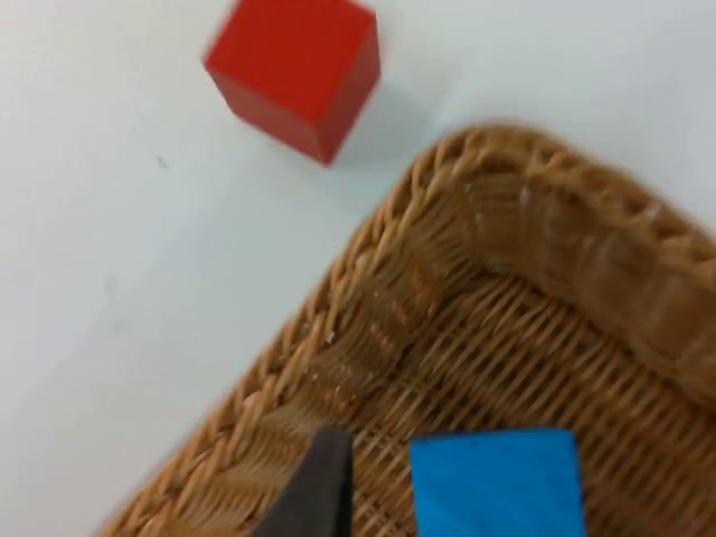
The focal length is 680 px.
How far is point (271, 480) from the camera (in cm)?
25.9
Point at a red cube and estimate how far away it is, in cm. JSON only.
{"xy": [293, 74], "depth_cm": 24.7}
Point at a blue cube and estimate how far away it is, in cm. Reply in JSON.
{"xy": [498, 481], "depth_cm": 21.0}
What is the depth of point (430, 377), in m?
0.270
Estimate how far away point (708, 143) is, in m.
0.284
